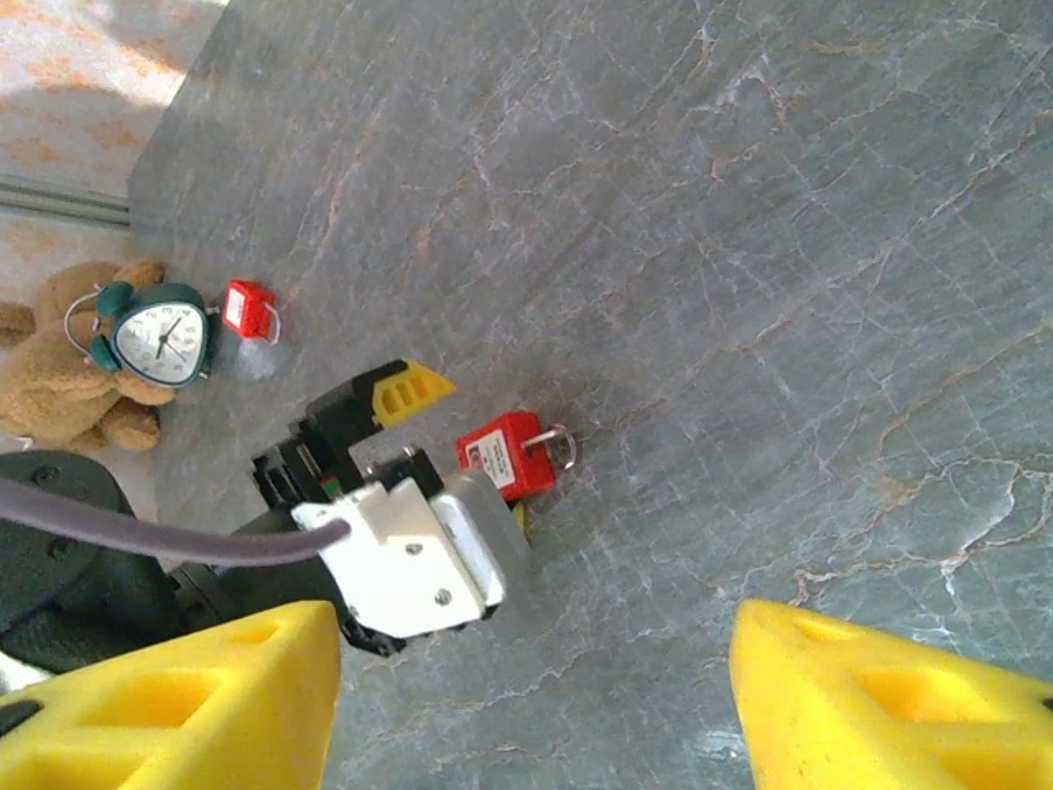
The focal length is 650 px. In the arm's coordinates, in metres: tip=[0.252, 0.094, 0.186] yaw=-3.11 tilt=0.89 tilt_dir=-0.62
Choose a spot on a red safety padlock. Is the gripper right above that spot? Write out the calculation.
Red safety padlock: at (505, 448)
Where the gripper would land: (893, 506)
Error right in the picture ≈ -0.164 m
Error up in the picture ≈ 0.015 m
Picture right, in the arm's axes = (cos(yaw), sin(yaw)) = (cos(-3.11), sin(-3.11)) = (-1.000, -0.032)
Picture up, in the arm's axes = (-sin(yaw), cos(yaw)) = (0.032, -1.000)
Move = error right * picture right + error up * picture up = -0.164 * (-1.000, -0.032) + 0.015 * (0.032, -1.000) = (0.164, -0.010) m
Target = tip + move = (0.252, 0.094) + (0.164, -0.010) = (0.416, 0.084) m
Length of the move = sqrt(0.164^2 + (-0.010)^2) = 0.164 m
Lined up (within 0.02 m)? 0.164 >= 0.02, so no
